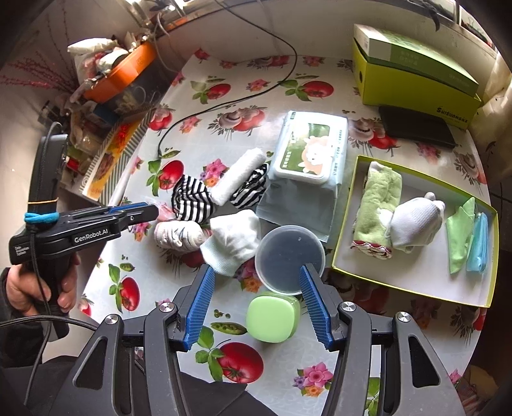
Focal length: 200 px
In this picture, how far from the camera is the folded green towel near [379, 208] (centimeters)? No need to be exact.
The camera is 20 centimeters from the folded green towel near [379, 208].
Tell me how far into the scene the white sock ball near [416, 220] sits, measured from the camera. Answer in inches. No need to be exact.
The white sock ball near [416, 220] sits about 6 inches away.
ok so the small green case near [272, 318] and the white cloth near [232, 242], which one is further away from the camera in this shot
That would be the white cloth.
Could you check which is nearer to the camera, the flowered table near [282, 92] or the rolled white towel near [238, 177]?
The rolled white towel, it seems.
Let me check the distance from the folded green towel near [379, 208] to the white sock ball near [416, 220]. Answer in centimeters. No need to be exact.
About 5 centimeters, straight-line.
